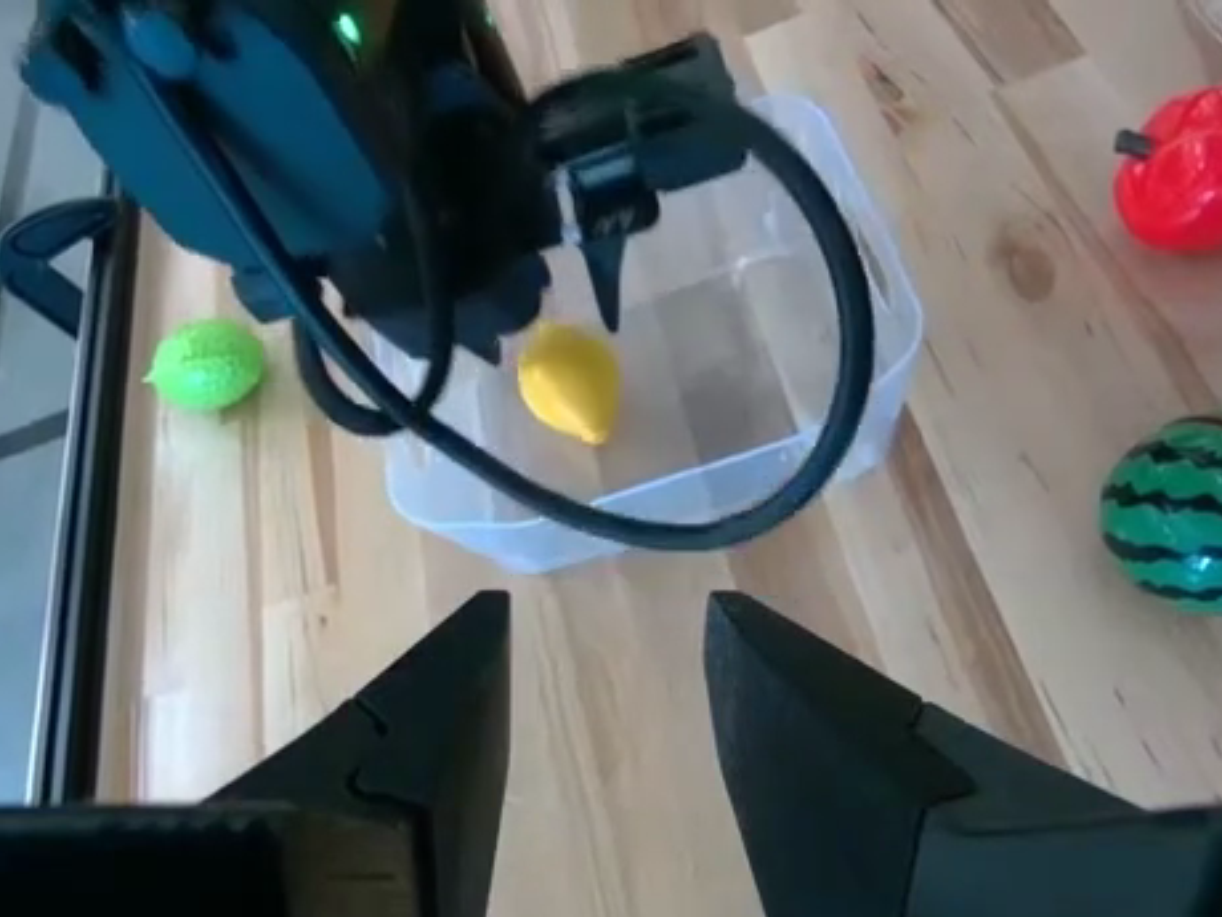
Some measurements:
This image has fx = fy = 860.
If the yellow lemon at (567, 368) and the green fruit at (211, 360) were accidentally swapped, on which side of the green fruit at (211, 360) would the yellow lemon then be, right or left? -> Left.
To pan the camera from the green fruit at (211, 360) toward the yellow lemon, which way should it not turn, right or left? -> Left.
